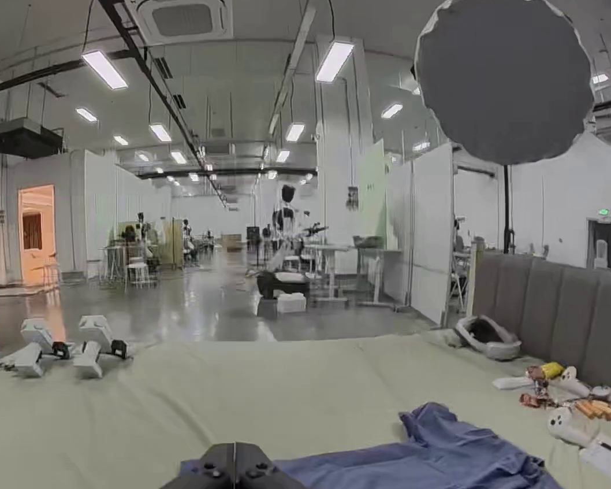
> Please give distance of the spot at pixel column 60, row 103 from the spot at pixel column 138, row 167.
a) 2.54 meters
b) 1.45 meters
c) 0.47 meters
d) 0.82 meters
a) 2.54 meters
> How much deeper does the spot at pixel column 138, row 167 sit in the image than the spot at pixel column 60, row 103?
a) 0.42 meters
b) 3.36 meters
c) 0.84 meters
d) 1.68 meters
d) 1.68 meters
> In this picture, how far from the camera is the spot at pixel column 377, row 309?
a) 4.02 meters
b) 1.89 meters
a) 4.02 meters
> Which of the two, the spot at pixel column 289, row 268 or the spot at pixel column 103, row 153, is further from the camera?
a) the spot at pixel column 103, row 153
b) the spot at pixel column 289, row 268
a) the spot at pixel column 103, row 153
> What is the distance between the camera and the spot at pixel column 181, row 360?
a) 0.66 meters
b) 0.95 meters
b) 0.95 meters
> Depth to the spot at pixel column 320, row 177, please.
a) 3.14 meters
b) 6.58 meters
b) 6.58 meters
